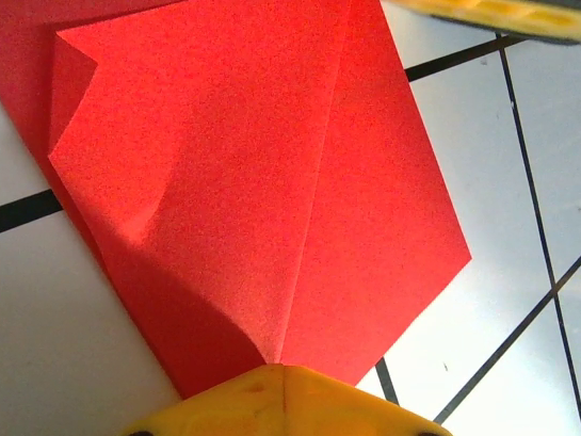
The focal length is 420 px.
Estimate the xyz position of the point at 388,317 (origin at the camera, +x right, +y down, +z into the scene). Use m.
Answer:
(0.027, 0.028, 0.117)

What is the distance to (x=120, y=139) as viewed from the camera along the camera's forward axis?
77mm

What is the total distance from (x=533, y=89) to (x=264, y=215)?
136 millimetres

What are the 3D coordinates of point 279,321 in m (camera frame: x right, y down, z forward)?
(-0.002, 0.024, 0.096)

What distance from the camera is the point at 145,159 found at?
7.9cm

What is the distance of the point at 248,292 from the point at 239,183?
2.4 cm

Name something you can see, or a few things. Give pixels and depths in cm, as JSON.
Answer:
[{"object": "table", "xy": [7, 340], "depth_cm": 6.5}, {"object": "paper", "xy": [254, 190], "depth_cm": 9.3}]

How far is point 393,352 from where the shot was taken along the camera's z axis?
0.118 metres

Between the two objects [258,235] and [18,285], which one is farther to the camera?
[258,235]

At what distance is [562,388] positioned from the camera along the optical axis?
0.179m

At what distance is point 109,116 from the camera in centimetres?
7.6

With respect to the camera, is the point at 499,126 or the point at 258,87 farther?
the point at 499,126

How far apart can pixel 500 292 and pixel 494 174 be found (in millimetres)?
42

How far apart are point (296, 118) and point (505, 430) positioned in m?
0.136

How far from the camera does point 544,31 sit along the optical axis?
0.101m

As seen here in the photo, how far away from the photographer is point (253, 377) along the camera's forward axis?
83mm

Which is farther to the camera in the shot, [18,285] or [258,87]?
[258,87]

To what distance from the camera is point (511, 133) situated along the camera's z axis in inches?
6.28
